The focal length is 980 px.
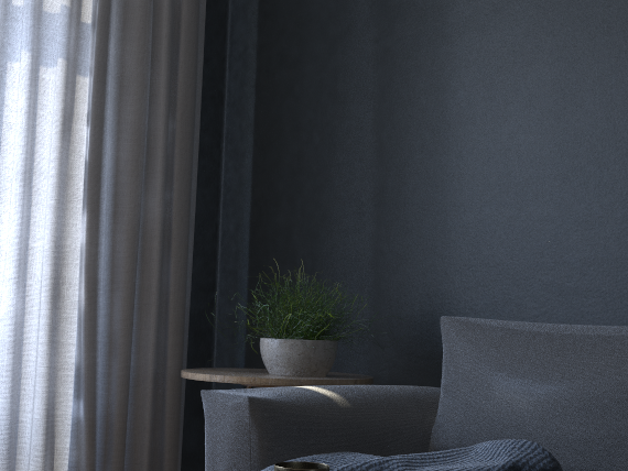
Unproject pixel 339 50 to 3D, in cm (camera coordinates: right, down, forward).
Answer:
(9, -67, 351)

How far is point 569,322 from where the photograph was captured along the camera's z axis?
8.95ft

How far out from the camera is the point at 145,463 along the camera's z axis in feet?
11.1

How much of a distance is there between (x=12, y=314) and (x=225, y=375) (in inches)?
32.4

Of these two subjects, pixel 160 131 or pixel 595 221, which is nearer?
pixel 595 221

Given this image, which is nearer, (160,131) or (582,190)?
(582,190)

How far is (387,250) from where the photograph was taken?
3255 mm

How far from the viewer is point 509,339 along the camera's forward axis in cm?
247

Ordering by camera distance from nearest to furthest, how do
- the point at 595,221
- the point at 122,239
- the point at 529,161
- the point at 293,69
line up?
the point at 595,221 < the point at 529,161 < the point at 122,239 < the point at 293,69

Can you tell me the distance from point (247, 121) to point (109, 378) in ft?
3.81

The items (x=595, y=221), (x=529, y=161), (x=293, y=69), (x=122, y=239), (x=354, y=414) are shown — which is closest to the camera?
(x=354, y=414)

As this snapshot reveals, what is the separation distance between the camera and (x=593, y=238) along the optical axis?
2.70 m

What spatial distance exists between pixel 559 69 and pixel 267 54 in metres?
1.36

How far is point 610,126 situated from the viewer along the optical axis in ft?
8.80

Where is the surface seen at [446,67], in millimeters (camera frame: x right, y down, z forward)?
(424, -538, 3133)

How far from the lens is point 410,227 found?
3.19 meters

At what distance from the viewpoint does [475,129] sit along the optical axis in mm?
3026

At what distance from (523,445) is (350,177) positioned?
1552mm

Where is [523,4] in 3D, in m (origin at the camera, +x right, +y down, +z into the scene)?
(0.63, -0.69, 2.93)

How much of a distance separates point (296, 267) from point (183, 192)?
50cm

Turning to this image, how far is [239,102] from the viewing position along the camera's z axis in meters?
3.92

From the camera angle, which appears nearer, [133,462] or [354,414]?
[354,414]

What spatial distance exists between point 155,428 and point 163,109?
115 centimetres
